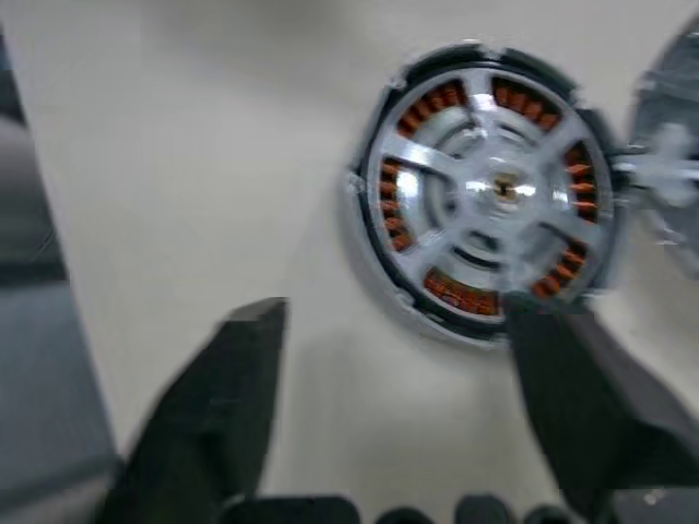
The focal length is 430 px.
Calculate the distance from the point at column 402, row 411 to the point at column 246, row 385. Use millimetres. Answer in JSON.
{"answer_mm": 80}
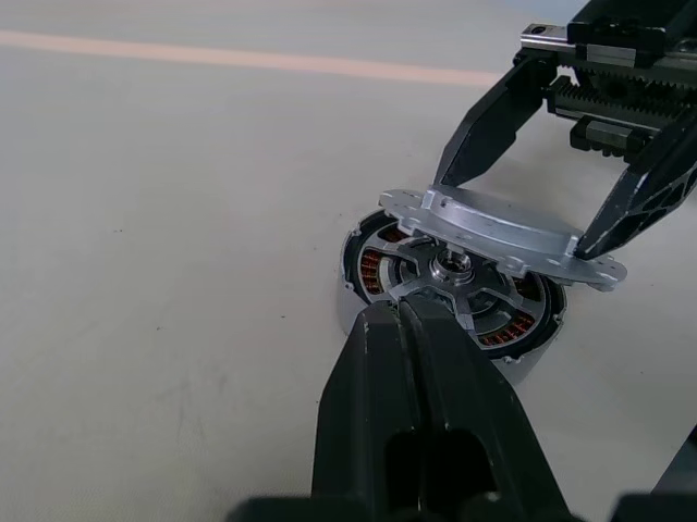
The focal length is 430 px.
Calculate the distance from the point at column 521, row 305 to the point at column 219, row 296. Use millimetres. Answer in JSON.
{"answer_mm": 116}
